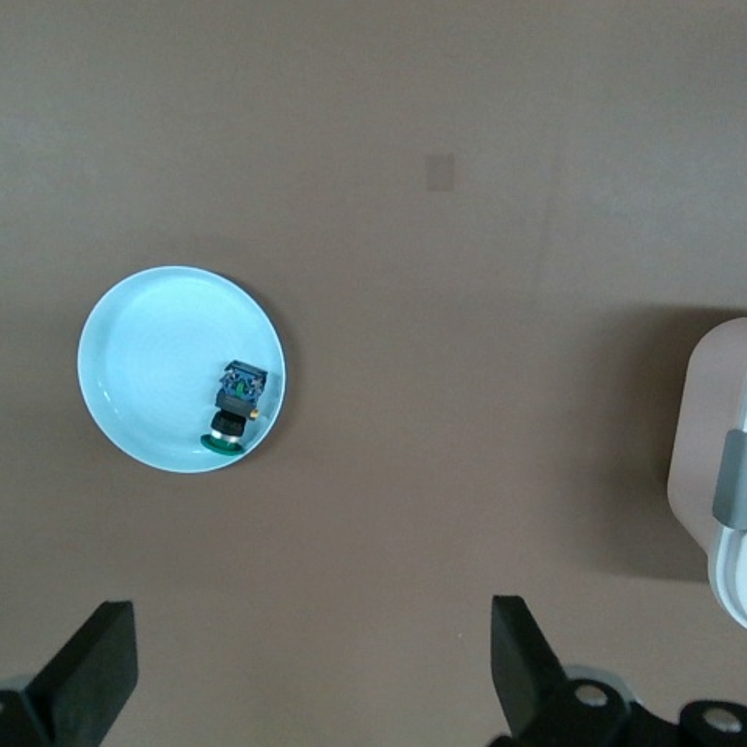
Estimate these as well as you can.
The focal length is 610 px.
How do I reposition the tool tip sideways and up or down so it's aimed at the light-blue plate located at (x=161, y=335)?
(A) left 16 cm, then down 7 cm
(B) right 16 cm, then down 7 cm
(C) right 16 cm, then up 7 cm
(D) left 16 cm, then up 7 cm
D
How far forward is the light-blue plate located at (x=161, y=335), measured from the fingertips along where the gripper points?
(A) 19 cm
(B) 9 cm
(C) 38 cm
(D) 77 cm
C
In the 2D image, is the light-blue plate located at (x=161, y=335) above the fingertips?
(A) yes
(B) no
A
